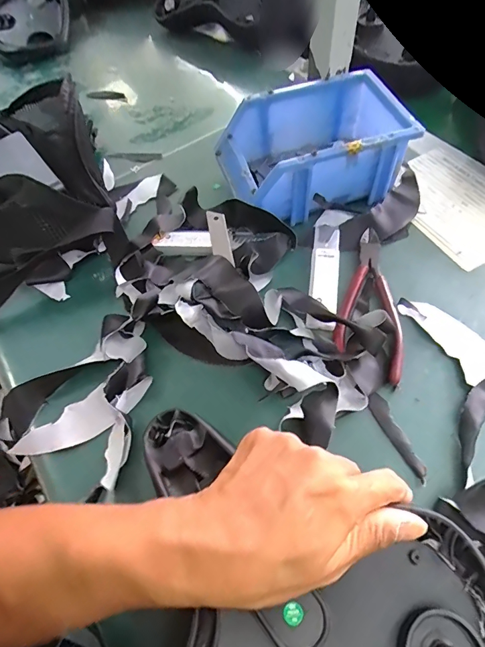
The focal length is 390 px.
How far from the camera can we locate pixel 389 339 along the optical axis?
32.7 cm

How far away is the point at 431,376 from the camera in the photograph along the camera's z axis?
31.6cm

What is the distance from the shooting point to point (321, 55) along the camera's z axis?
505mm

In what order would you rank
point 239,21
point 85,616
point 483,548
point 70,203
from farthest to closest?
point 239,21
point 70,203
point 483,548
point 85,616

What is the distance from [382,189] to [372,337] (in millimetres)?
184

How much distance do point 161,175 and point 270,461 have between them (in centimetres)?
37.6

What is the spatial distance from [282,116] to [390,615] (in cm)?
44.5

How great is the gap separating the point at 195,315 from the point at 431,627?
0.25 meters

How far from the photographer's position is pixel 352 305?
35.0cm

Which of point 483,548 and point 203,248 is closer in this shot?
point 483,548

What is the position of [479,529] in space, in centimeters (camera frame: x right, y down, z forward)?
(14.9, 12.9, 24.5)

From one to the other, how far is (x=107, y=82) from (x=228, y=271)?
0.64 metres

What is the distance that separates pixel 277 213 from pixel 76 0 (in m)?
0.68

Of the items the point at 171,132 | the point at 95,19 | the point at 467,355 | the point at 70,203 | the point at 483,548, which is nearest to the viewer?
the point at 483,548

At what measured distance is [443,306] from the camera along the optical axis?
35.0 centimetres

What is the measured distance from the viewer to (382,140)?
0.36m

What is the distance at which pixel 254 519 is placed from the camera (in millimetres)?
185

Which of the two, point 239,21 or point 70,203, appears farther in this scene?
point 239,21

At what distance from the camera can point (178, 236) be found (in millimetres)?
399

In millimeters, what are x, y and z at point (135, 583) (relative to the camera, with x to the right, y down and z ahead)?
(-49, 119, 180)

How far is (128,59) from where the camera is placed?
0.79 m

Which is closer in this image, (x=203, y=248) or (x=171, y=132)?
(x=203, y=248)

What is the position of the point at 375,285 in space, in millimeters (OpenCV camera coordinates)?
(123, -35, 364)
